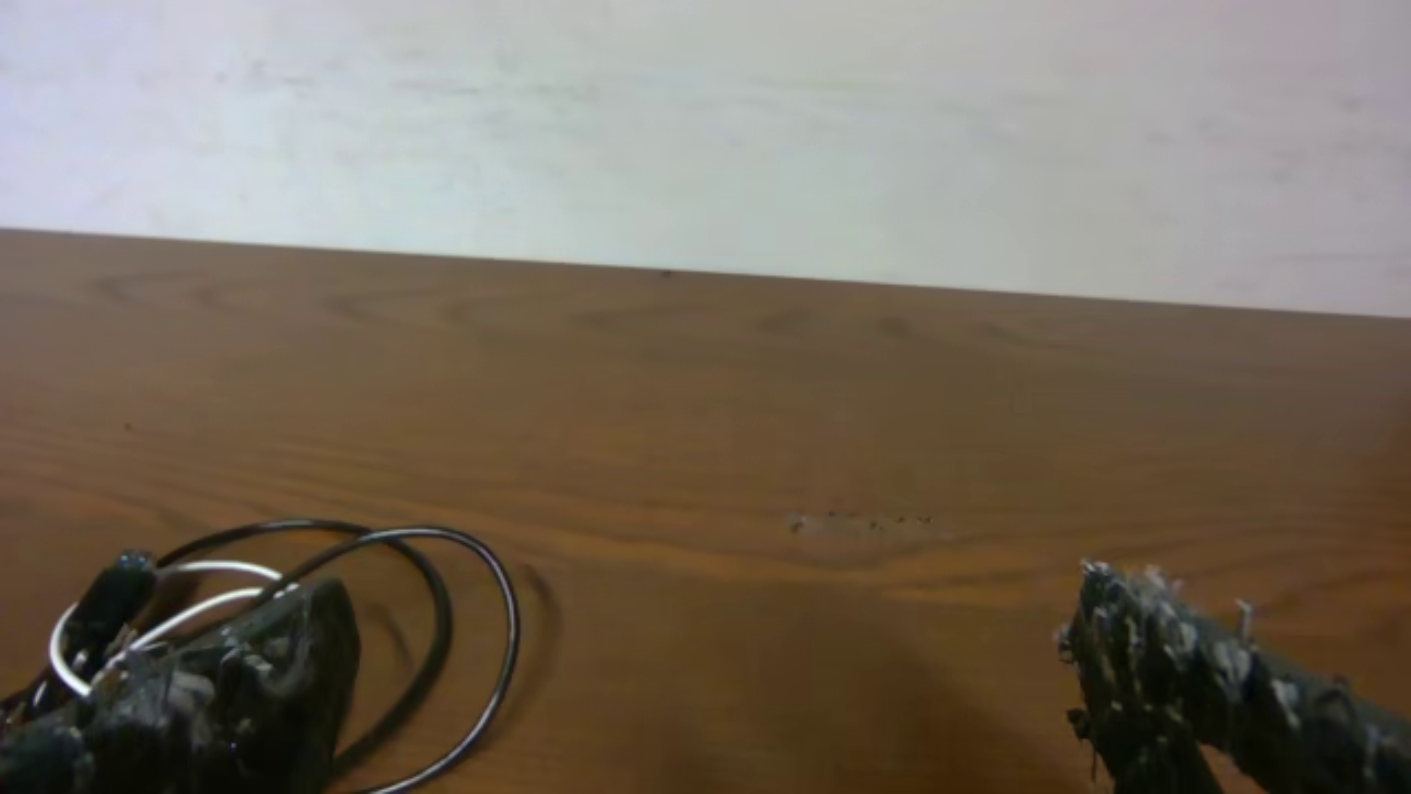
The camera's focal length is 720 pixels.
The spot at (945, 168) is 9.8cm above the table.
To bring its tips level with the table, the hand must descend 16.1cm.
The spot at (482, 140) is 10.0cm above the table.
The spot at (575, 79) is 14.8cm above the table.
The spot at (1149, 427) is 0.0cm above the table.
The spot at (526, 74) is 15.0cm above the table.
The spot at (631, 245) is 2.1cm above the table.
